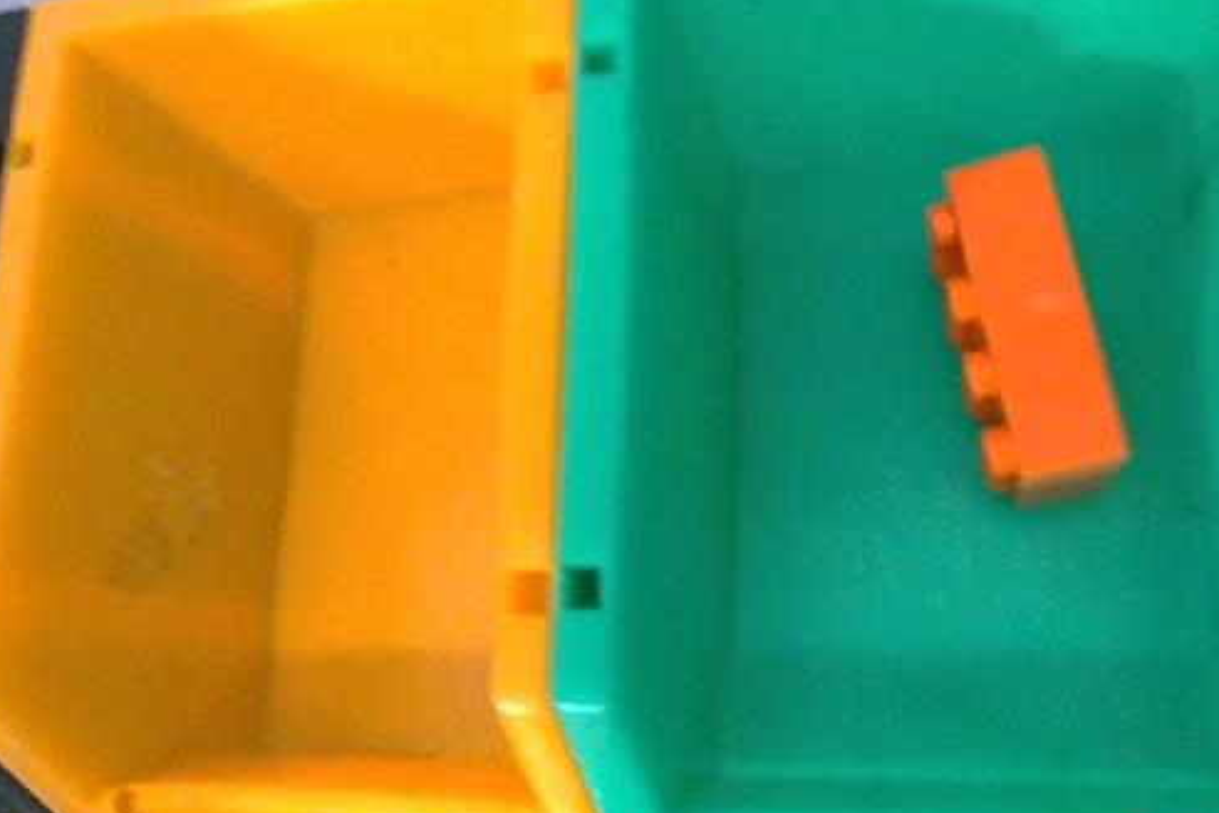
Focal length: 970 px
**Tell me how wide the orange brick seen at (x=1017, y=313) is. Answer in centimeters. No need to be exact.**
Approximately 3cm.

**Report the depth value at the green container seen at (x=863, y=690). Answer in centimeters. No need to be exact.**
Approximately 21cm.

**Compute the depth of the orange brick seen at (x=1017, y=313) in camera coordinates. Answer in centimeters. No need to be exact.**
Approximately 18cm.

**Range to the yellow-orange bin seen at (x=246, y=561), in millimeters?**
Approximately 227mm.

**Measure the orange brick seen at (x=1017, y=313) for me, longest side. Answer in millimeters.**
Approximately 67mm.

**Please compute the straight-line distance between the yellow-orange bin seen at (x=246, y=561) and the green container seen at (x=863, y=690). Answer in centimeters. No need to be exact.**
Approximately 15cm.

